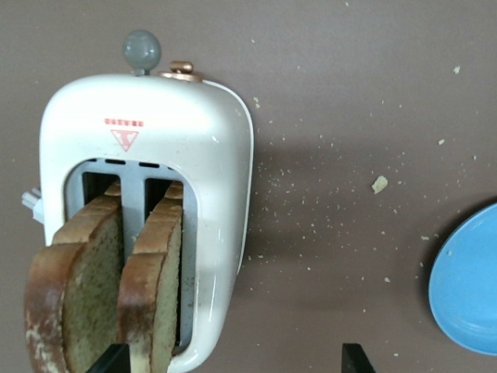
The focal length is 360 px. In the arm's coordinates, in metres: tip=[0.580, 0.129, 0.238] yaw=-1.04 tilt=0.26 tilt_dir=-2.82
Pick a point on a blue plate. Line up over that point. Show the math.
Blue plate: pixel (492, 271)
Going straight down, the gripper lands at: (262, 196)
Offset right in the image ≈ 0.264 m
Offset up in the image ≈ -0.090 m
Image right, in the arm's axes = (cos(yaw), sin(yaw)) = (cos(-1.04), sin(-1.04)) = (0.506, -0.862)
Image up, in the arm's axes = (-sin(yaw), cos(yaw)) = (0.862, 0.506)
Move = offset right * image right + offset up * image up = 0.264 * (0.506, -0.862) + (-0.090) * (0.862, 0.506) = (0.056, -0.273) m
Target = tip + move = (0.580, 0.129) + (0.056, -0.273) = (0.636, -0.144) m
Length of the move = sqrt(0.056^2 + (-0.273)^2) = 0.279 m
Lined up before moving (within 0.02 m)? 0.279 >= 0.02, so no
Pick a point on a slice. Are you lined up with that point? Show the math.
Slice: pixel (148, 292)
Going straight down, the gripper lands at: (262, 196)
Offset right in the image ≈ -0.047 m
Offset up in the image ≈ 0.017 m (measured in the arm's xy plane; from this camera angle, the point appears below the landing spot)
Image right, in the arm's axes = (cos(yaw), sin(yaw)) = (cos(-1.04), sin(-1.04)) = (0.506, -0.862)
Image up, in the arm's axes = (-sin(yaw), cos(yaw)) = (0.862, 0.506)
Move = offset right * image right + offset up * image up = -0.047 * (0.506, -0.862) + 0.017 * (0.862, 0.506) = (-0.009, 0.049) m
Target = tip + move = (0.580, 0.129) + (-0.009, 0.049) = (0.571, 0.178) m
Length of the move = sqrt((-0.009)^2 + 0.049^2) = 0.050 m
Lined up (within 0.02 m)? 0.050 >= 0.02, so no
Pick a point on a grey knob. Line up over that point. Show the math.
Grey knob: pixel (142, 53)
Going straight down, the gripper lands at: (262, 196)
Offset right in the image ≈ -0.066 m
Offset up in the image ≈ 0.135 m
Image right, in the arm's axes = (cos(yaw), sin(yaw)) = (cos(-1.04), sin(-1.04)) = (0.506, -0.862)
Image up, in the arm's axes = (-sin(yaw), cos(yaw)) = (0.862, 0.506)
Move = offset right * image right + offset up * image up = -0.066 * (0.506, -0.862) + 0.135 * (0.862, 0.506) = (0.083, 0.125) m
Target = tip + move = (0.580, 0.129) + (0.083, 0.125) = (0.663, 0.254) m
Length of the move = sqrt(0.083^2 + 0.125^2) = 0.150 m
Lined up before moving (within 0.02 m)? 0.150 >= 0.02, so no
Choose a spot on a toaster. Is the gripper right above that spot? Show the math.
Toaster: pixel (140, 130)
Going straight down, the gripper lands at: (262, 196)
Offset right in the image ≈ -0.065 m
Offset up in the image ≈ 0.090 m
Image right, in the arm's axes = (cos(yaw), sin(yaw)) = (cos(-1.04), sin(-1.04)) = (0.506, -0.862)
Image up, in the arm's axes = (-sin(yaw), cos(yaw)) = (0.862, 0.506)
Move = offset right * image right + offset up * image up = -0.065 * (0.506, -0.862) + 0.090 * (0.862, 0.506) = (0.045, 0.102) m
Target = tip + move = (0.580, 0.129) + (0.045, 0.102) = (0.625, 0.231) m
Length of the move = sqrt(0.045^2 + 0.102^2) = 0.111 m
Lined up (within 0.02 m)? 0.111 >= 0.02, so no
